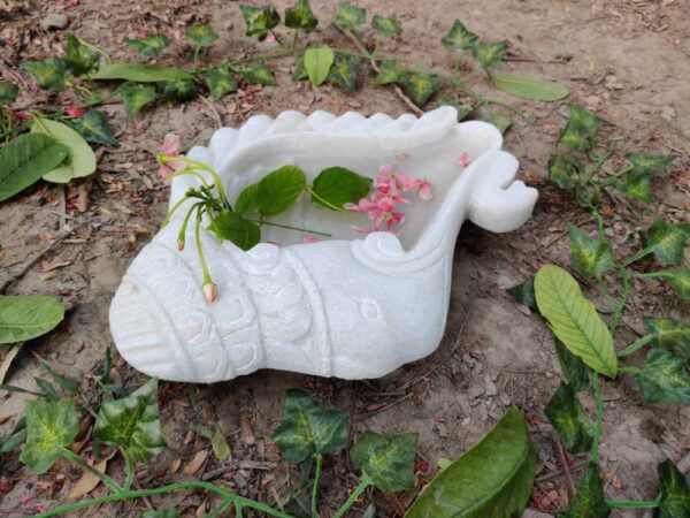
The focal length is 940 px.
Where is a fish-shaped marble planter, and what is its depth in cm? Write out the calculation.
Location: (328, 276)
Endpoints: (121, 349), (514, 159)
Size in pixels = sqrt((514 - 121)**2 + (349 - 159)**2) = 437 px
Actual size ~ 28.7 cm
Distance = focal length * actual size / size in pixels = 940 * 28.7 / 437 = 61.7 cm
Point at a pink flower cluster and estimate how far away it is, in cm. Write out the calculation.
Location: (389, 199)
Endpoints: (354, 228), (415, 178)
Size in pixels = sqrt((415 - 354)**2 + (228 - 178)**2) = 79 px
Actual size ~ 5.8 cm
Distance = focal length * actual size / size in pixels = 940 * 5.8 / 79 = 69.0 cm
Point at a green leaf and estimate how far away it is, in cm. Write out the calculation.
Location: (575, 319)
Endpoints: (539, 269), (614, 376)
Size in pixels = sqrt((614 - 539)**2 + (376 - 269)**2) = 131 px
Actual size ~ 9.2 cm
Distance = focal length * actual size / size in pixels = 940 * 9.2 / 131 = 66.0 cm
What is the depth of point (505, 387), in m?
0.677
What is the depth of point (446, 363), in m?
0.686
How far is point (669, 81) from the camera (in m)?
0.915
